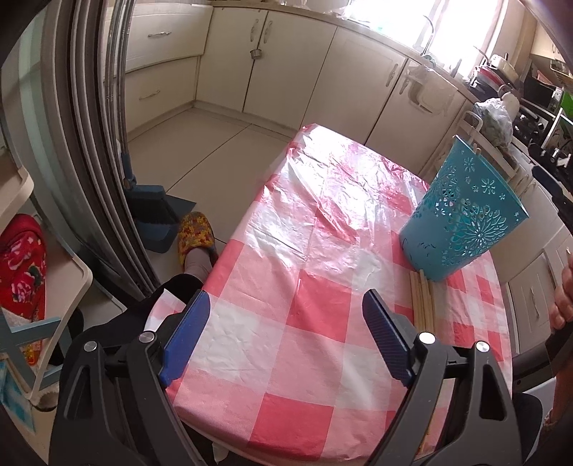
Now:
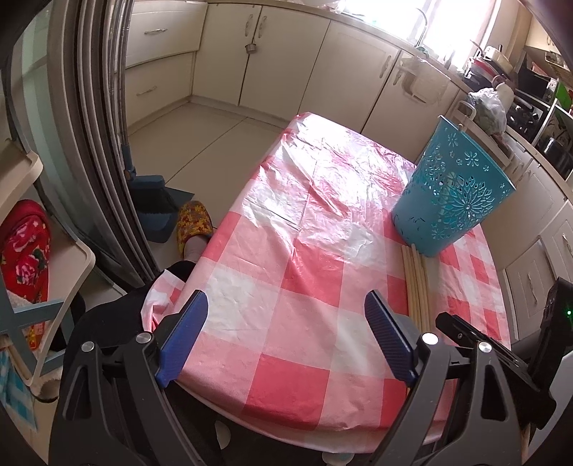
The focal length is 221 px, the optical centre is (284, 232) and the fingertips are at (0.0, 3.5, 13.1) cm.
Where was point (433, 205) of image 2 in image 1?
[445, 231]
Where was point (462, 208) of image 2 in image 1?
[475, 235]
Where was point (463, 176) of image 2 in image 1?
[478, 203]
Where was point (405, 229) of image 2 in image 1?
[414, 254]
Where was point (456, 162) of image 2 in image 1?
[471, 189]
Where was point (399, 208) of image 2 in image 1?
[409, 231]
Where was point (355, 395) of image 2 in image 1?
[358, 429]
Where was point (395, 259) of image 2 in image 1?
[403, 287]
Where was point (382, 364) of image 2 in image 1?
[386, 397]
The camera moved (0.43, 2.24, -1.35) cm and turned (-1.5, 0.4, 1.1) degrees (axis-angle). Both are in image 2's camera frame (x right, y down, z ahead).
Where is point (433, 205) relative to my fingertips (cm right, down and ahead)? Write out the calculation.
In image 1: (445, 231)
Lens distortion: too large to triangulate
Estimated depth ≈ 21.1 cm
Right of the camera ≈ 17.1 cm
Down from the camera ≈ -3.2 cm
Offset = (right, down, depth) - fingertips = (17.1, -3.2, 21.1) - (0.0, 3.5, 13.1) = (17.1, -6.7, 8.0) cm
Between the fingers? no
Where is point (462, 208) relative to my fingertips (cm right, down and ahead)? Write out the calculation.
In image 1: (475, 235)
Lens distortion: too large to triangulate
Estimated depth ≈ 18.4 cm
Right of the camera ≈ 19.7 cm
Down from the camera ≈ -2.7 cm
Offset = (right, down, depth) - fingertips = (19.7, -2.7, 18.4) - (0.0, 3.5, 13.1) = (19.7, -6.2, 5.3) cm
Between the fingers? no
